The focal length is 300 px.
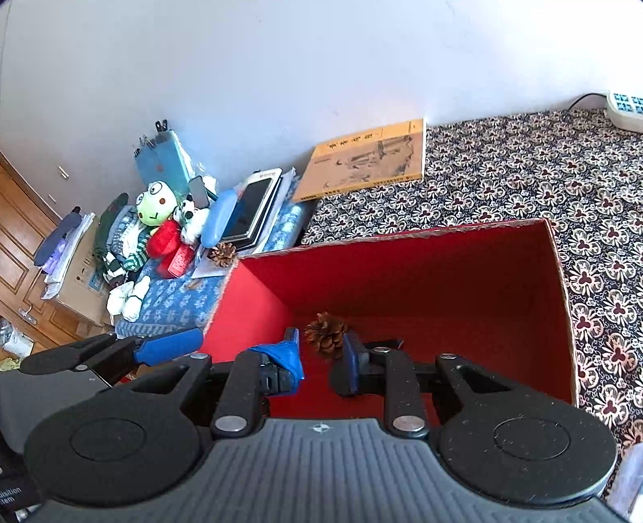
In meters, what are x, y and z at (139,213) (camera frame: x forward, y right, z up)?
(0.721, -0.499, 0.132)

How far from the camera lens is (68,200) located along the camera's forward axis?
1304 mm

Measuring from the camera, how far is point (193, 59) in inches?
20.73

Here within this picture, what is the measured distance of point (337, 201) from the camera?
505 mm

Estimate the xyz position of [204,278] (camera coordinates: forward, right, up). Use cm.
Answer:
(59.2, -24.0, -3.6)

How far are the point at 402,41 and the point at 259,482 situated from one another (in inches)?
22.47

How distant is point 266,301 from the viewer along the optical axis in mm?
336

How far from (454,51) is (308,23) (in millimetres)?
261

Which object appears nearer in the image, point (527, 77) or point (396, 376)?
point (396, 376)

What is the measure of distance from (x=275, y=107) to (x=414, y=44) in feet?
1.06

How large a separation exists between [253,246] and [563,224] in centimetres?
50.7

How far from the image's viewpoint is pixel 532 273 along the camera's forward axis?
0.20m

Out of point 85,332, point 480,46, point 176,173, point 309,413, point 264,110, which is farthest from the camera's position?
point 85,332

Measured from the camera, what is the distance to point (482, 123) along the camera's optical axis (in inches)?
17.70

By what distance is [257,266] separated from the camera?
0.30 meters

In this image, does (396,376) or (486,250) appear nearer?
(396,376)

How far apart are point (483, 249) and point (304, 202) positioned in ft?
1.39

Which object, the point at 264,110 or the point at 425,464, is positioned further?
the point at 264,110

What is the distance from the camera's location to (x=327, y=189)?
1.729ft

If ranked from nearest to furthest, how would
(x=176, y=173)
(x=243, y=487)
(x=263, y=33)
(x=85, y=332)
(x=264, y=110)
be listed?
(x=243, y=487)
(x=263, y=33)
(x=264, y=110)
(x=176, y=173)
(x=85, y=332)

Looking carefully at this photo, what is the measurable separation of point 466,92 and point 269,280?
468 mm

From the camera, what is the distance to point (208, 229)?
0.60 meters

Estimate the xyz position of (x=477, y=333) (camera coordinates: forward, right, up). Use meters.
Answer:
(0.257, 0.149, -0.069)
